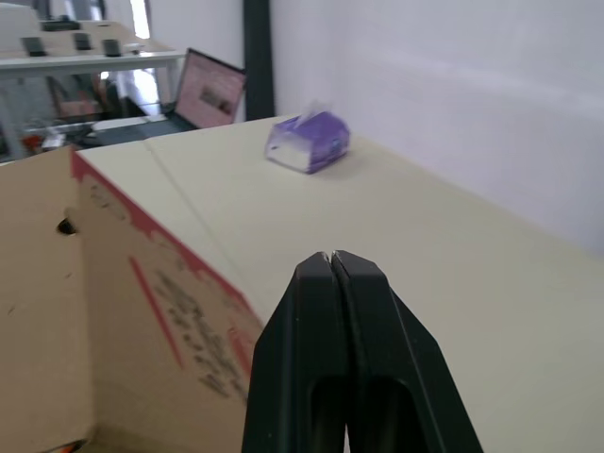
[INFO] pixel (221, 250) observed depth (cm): 42.8
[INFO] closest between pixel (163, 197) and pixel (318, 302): pixel (318, 302)
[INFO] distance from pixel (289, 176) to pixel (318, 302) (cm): 52.4
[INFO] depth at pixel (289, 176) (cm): 58.4
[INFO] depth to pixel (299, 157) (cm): 57.9
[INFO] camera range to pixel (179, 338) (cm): 16.5
